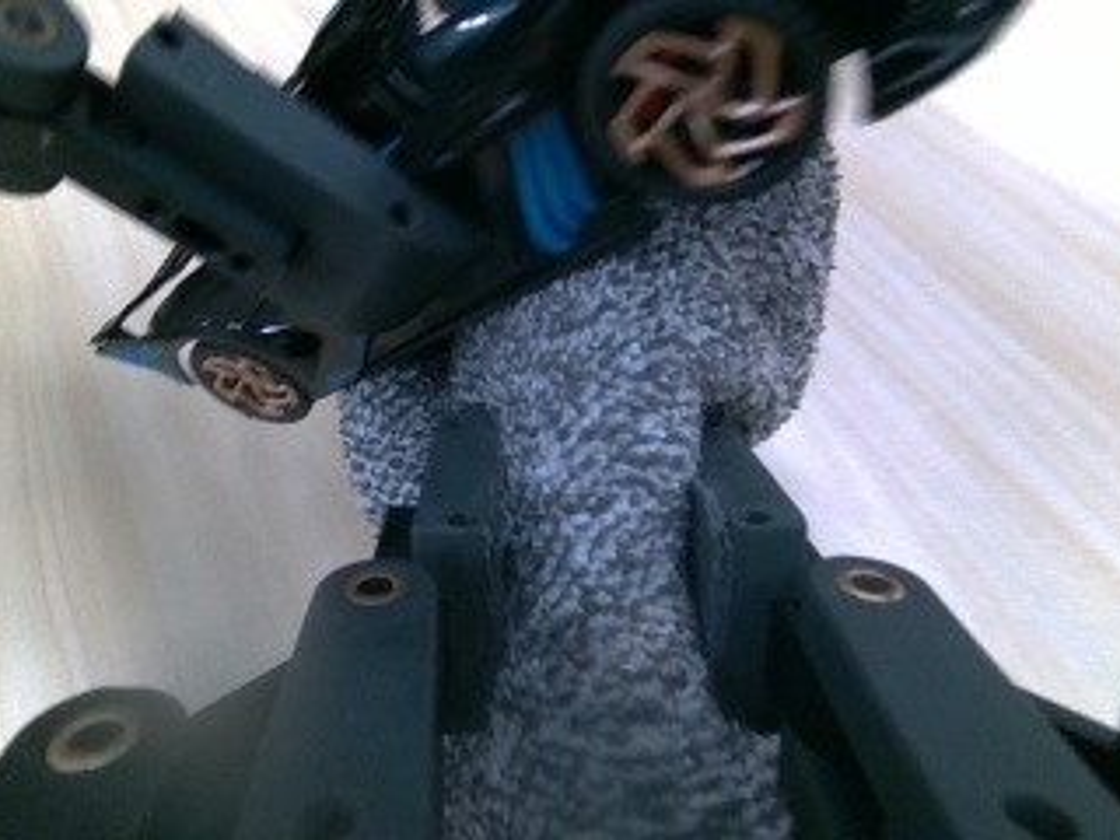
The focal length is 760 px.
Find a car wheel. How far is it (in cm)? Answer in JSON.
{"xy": [698, 110], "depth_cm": 6.6}
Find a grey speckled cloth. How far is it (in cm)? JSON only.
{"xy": [673, 334], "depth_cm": 8.9}
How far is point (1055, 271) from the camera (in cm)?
18.3
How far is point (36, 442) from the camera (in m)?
0.22
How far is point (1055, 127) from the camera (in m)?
0.20
